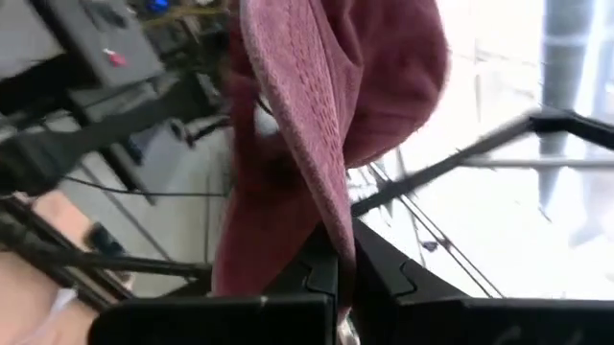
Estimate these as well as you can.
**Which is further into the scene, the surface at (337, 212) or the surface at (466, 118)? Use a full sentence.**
Comparing the surface at (466, 118) and the surface at (337, 212), the more distant object is the surface at (466, 118).

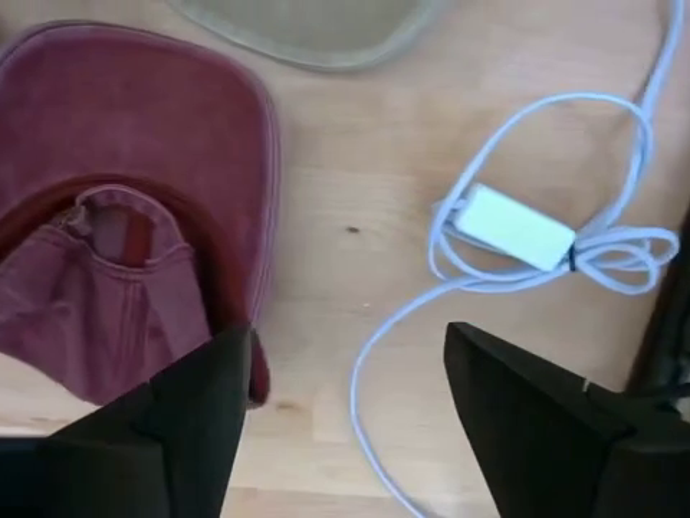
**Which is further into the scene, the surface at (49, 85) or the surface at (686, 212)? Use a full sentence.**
Comparing the surface at (686, 212) and the surface at (49, 85), the more distant object is the surface at (686, 212).

